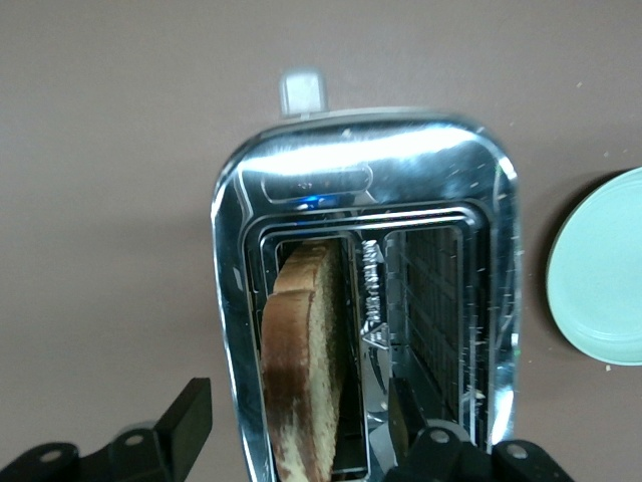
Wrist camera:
**Question:** Which object lies further away from the lens, pixel [231, 454] or pixel [242, 111]?
**Answer:** pixel [231, 454]

**Question:** distance from camera to pixel [515, 33], in mm?
**Answer:** roughly 336 mm

**Question:** Pick the farther one: pixel [382, 248] or pixel [211, 146].
**Answer:** pixel [211, 146]

**Question:** At what distance from the camera does pixel [74, 104] appear, in mm?
**Answer:** roughly 332 mm

**Question:** So is pixel [568, 98] further from the camera than 820 mm, would you say?
**Answer:** no

**Question:** Distance between pixel [242, 111] and pixel [211, 146] please
I need it in mm.
**Answer:** roughly 41 mm

**Question:** Length of the straight line joining pixel [231, 454] and pixel [382, 248], in mm?
**Answer:** roughly 342 mm

